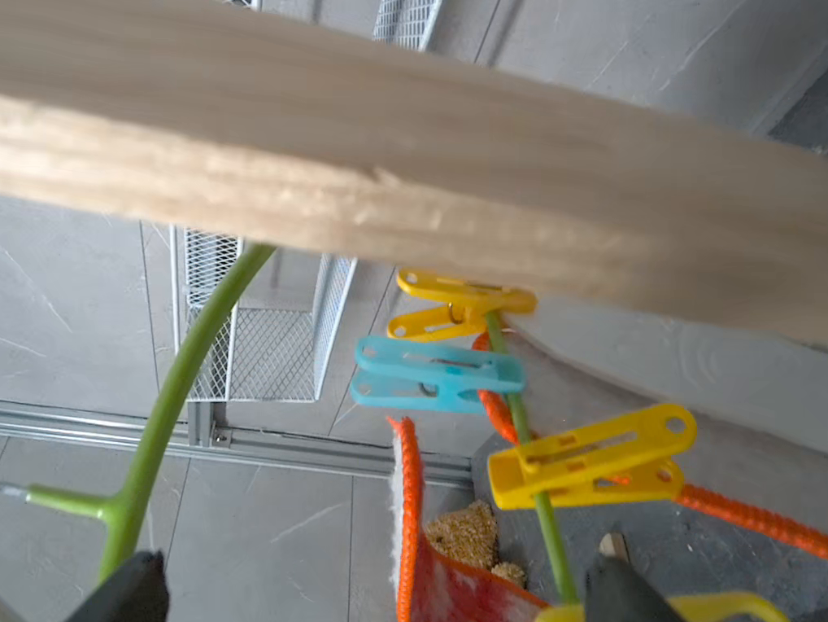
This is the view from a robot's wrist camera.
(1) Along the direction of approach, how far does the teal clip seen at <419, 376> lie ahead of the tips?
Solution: Around 7.8 centimetres.
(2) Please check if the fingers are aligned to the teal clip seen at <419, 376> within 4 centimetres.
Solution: Yes.
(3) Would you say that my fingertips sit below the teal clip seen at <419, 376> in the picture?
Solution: Yes.
